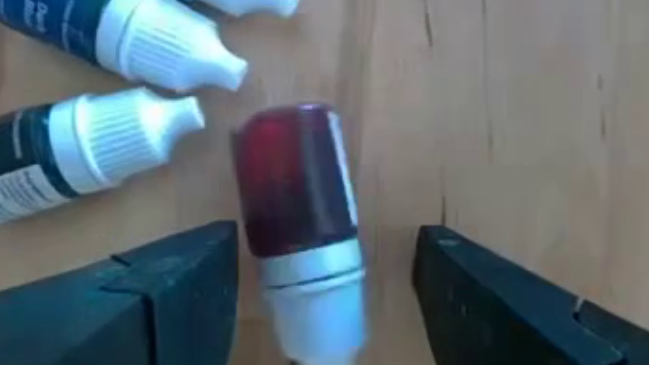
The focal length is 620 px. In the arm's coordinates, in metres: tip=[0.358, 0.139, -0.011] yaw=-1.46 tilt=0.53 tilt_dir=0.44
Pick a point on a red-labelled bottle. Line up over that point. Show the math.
Red-labelled bottle: at (290, 152)
Where the gripper would land: (339, 246)
Gap right in the picture: about -0.006 m
Gap up in the picture: about 0.016 m
Picture right, in the arm's axes = (cos(yaw), sin(yaw)) = (cos(-1.46), sin(-1.46)) = (0.111, -0.994)
Picture up, in the arm's axes = (-sin(yaw), cos(yaw)) = (0.994, 0.111)
Move = gap right * picture right + gap up * picture up = -0.006 * (0.111, -0.994) + 0.016 * (0.994, 0.111) = (0.015, 0.008) m
Target = tip + move = (0.358, 0.139) + (0.015, 0.008) = (0.373, 0.147) m
Length of the move = sqrt(0.015^2 + 0.008^2) = 0.017 m
Lined up before the move (within 0.02 m)? 0.017 < 0.02, so yes
